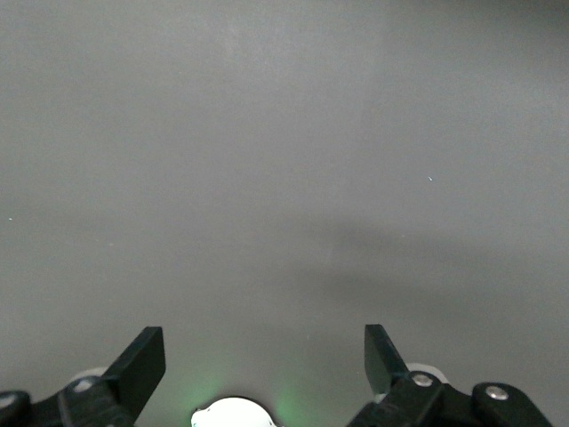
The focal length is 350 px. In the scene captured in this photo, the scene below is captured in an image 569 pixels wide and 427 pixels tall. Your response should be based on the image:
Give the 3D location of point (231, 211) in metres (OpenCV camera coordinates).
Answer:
(-0.091, -0.010, 0.564)

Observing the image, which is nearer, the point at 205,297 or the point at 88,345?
the point at 205,297

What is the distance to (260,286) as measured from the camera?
594 millimetres

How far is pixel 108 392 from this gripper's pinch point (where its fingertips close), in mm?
76

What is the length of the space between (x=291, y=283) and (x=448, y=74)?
1.308ft

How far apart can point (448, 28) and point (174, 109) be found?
0.411 metres

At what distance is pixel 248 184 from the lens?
550 millimetres

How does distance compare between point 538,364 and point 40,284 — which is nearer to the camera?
point 538,364

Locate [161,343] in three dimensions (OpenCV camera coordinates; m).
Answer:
(-0.054, 0.055, 0.148)

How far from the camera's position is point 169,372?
65.9 cm

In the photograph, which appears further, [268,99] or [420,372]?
[268,99]

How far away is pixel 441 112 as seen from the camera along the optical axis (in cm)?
49.7

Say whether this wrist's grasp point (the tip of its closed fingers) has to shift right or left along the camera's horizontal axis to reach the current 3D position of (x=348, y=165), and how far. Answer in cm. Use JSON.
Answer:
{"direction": "right", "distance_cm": 10.5}

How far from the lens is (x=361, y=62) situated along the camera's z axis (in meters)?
0.490

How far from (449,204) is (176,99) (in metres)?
0.450

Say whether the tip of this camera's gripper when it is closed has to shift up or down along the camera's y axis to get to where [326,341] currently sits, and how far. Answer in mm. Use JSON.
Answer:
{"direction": "down", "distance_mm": 157}

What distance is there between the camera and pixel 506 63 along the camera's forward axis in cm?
47.4

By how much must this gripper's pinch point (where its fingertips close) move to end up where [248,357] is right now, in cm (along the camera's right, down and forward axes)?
(-6.1, 19.6, 47.0)

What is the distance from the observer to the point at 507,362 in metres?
0.590

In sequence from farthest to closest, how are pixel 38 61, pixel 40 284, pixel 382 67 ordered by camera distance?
1. pixel 40 284
2. pixel 38 61
3. pixel 382 67

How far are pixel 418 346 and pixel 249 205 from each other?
38.1 centimetres

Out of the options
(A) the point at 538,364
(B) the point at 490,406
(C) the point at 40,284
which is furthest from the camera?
(C) the point at 40,284

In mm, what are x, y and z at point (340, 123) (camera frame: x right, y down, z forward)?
(79, -140, 514)

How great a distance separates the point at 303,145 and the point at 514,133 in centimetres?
30.7

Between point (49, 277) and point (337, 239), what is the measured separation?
52.8cm

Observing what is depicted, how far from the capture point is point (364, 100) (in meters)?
0.503

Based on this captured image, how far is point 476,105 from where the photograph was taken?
0.491 m
